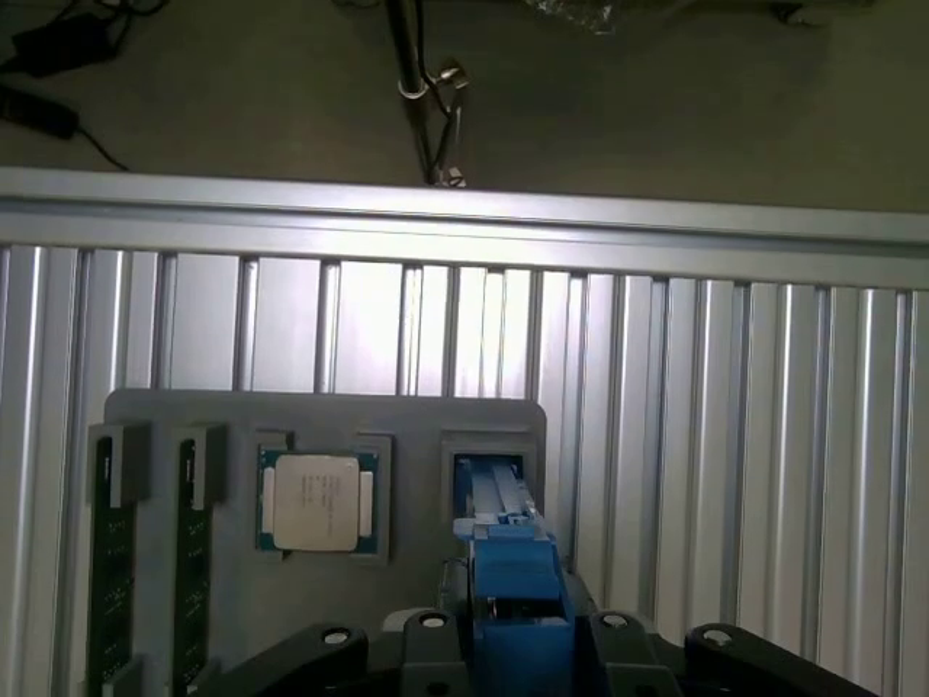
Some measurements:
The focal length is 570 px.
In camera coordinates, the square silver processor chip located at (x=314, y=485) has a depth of 24.9 cm.
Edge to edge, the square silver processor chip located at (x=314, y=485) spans 3.6 cm.
